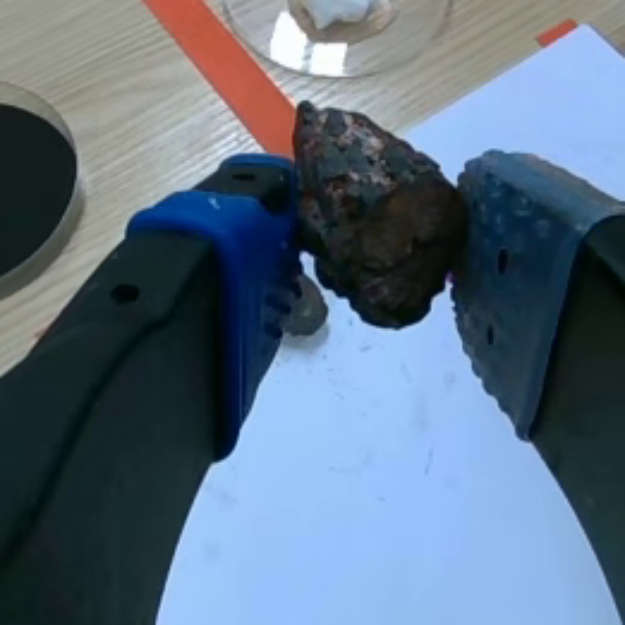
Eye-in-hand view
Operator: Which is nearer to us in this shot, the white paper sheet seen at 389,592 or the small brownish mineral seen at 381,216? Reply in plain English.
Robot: The small brownish mineral is nearer.
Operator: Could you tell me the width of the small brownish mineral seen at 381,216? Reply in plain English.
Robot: About 2.5 cm, judging by the image.
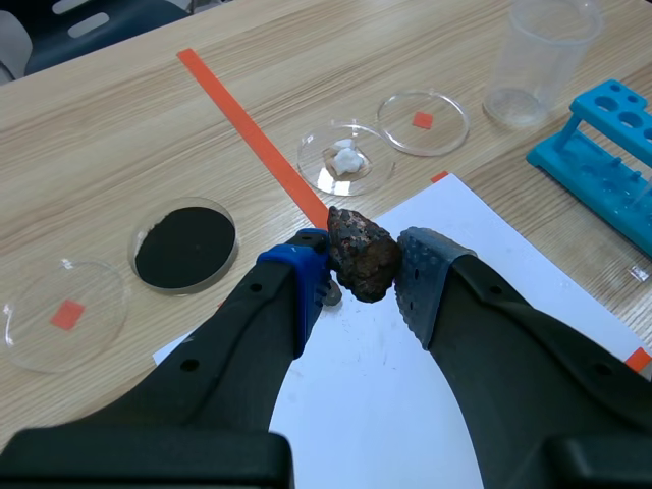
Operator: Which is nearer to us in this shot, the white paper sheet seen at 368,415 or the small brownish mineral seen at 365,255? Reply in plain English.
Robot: The small brownish mineral is nearer.
